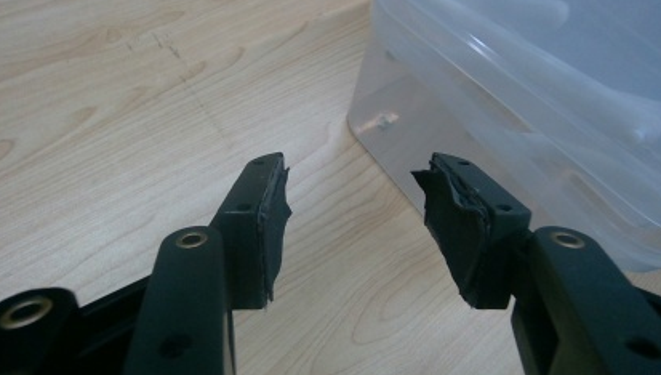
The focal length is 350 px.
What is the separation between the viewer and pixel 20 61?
245 mm

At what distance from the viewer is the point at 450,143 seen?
0.181 m

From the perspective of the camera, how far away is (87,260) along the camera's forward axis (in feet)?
0.643

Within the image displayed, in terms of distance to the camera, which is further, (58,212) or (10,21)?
(10,21)

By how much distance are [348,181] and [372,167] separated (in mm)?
22

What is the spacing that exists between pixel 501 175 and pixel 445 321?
0.099 m

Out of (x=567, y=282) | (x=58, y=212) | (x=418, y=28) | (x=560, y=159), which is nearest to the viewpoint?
(x=567, y=282)

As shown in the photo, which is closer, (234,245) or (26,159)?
(234,245)

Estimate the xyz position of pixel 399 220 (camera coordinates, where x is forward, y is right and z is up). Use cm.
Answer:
(23.3, 4.6, -2.2)

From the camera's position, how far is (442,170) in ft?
0.335

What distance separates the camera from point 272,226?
8.8 centimetres

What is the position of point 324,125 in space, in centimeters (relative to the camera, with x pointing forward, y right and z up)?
(25.7, -0.5, 4.5)

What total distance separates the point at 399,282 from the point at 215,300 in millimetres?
173

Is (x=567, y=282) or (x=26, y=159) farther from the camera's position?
(x=26, y=159)

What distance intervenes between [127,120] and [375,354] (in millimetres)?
220

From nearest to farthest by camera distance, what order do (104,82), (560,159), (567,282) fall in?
(567,282) < (560,159) < (104,82)

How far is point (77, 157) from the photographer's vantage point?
0.221 meters

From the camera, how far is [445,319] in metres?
0.210

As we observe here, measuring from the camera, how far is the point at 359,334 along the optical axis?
0.199m

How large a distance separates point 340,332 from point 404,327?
38 mm

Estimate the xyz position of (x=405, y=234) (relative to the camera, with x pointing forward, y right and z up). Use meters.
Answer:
(0.229, 0.050, -0.031)

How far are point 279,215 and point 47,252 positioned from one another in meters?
0.179

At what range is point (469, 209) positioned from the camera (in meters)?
0.086
